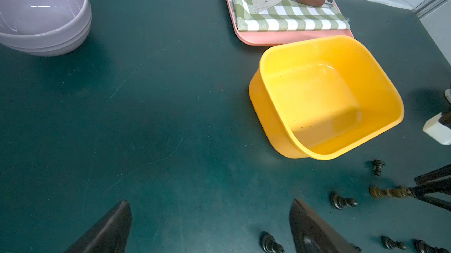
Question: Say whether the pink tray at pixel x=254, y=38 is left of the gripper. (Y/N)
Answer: N

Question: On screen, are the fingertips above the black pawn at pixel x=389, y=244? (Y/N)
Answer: Y

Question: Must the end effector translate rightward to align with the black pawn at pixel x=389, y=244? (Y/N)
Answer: Y

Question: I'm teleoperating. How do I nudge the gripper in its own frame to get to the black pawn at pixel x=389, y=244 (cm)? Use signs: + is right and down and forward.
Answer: 26.2, 18.6, 8.6

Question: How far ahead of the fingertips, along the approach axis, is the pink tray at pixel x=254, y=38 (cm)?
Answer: 30.2

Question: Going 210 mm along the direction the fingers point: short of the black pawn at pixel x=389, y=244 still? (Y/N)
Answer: N

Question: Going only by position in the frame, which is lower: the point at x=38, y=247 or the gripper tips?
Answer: the point at x=38, y=247

